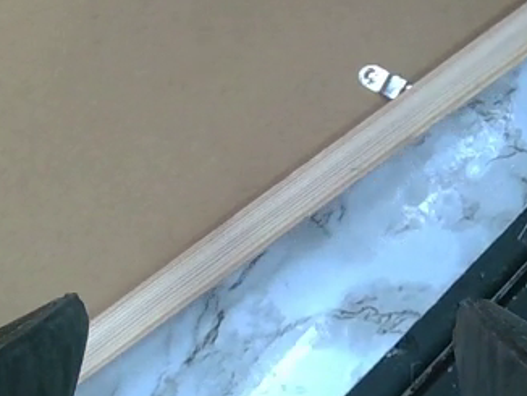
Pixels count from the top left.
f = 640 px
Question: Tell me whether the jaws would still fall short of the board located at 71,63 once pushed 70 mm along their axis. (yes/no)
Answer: yes

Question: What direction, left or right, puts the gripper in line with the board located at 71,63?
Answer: left

